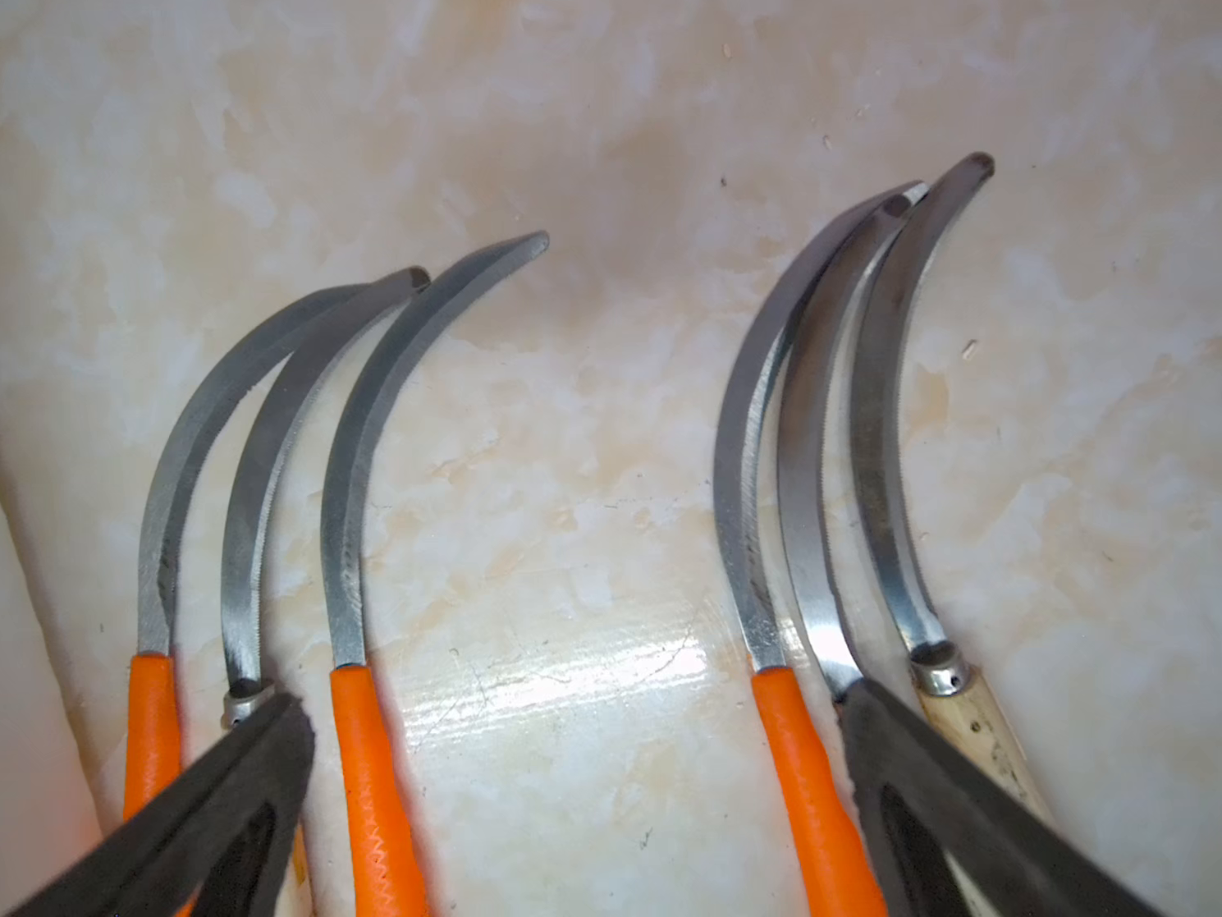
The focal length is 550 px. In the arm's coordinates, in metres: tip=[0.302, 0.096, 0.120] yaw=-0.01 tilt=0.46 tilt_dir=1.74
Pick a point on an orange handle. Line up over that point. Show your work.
Orange handle: at (391, 887)
Spot straight below the gripper: (607, 549)
Error right in the picture ≈ -0.079 m
Error up in the picture ≈ -0.117 m
Picture right, in the arm's axes = (cos(yaw), sin(yaw)) = (cos(-0.01), sin(-0.01)) = (1.000, -0.010)
Picture up, in the arm's axes = (-sin(yaw), cos(yaw)) = (0.010, 1.000)
Move = error right · picture right + error up · picture up = -0.079 · (1.000, -0.010) + (-0.117) · (0.010, 1.000) = (-0.080, -0.116) m
New position = tip + move = (0.302, 0.096) + (-0.080, -0.116) = (0.222, -0.020) m
Distance to move = √((-0.080)² + (-0.116)²) = 0.141 m
Already lined up (within 0.02 m)? 0.141 ≥ 0.02, so no
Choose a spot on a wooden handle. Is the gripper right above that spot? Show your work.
Wooden handle: at (965, 717)
Spot straight below the gripper: (607, 549)
Error right in the picture ≈ 0.120 m
Error up in the picture ≈ -0.047 m
Picture right, in the arm's axes = (cos(yaw), sin(yaw)) = (cos(-0.01), sin(-0.01)) = (1.000, -0.010)
Picture up, in the arm's axes = (-sin(yaw), cos(yaw)) = (0.010, 1.000)
Move = error right · picture right + error up · picture up = 0.120 · (1.000, -0.010) + (-0.047) · (0.010, 1.000) = (0.120, -0.048) m
New position = tip + move = (0.302, 0.096) + (0.120, -0.048) = (0.422, 0.048) m
Distance to move = √(0.120² + (-0.048)²) = 0.129 m
Lined up (within 0.02 m)? 0.129 ≥ 0.02, so no
